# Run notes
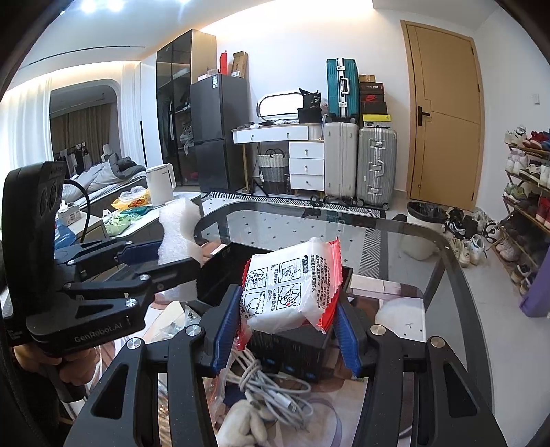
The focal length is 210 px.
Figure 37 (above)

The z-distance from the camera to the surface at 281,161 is 2.04 meters.
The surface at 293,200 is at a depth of 2.03 meters.
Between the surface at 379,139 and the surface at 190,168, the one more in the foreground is the surface at 379,139.
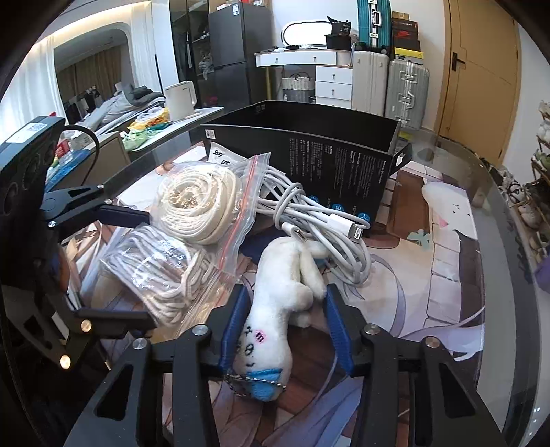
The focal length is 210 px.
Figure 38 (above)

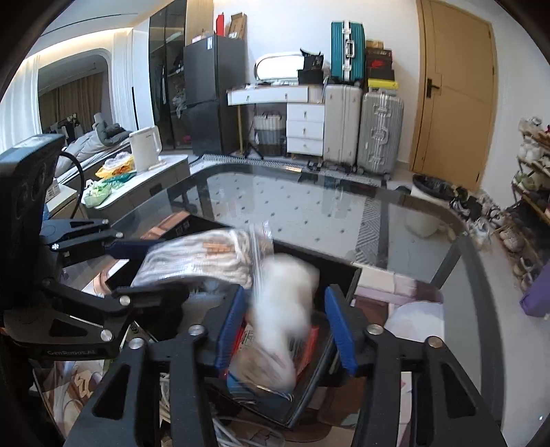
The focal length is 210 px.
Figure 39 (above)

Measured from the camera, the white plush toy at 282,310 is 0.12 meters away.
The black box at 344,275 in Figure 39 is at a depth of 0.15 meters.
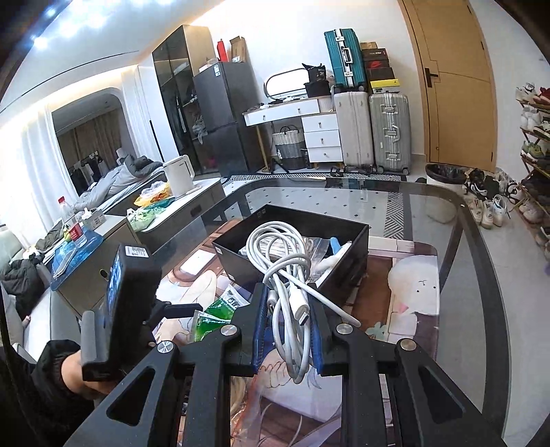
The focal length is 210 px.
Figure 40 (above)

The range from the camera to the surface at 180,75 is 1.91 meters.
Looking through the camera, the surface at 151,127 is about 2.59 meters away.
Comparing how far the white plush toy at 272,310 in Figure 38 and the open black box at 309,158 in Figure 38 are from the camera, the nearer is the white plush toy.
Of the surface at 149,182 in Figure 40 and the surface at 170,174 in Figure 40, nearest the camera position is the surface at 170,174 in Figure 40.
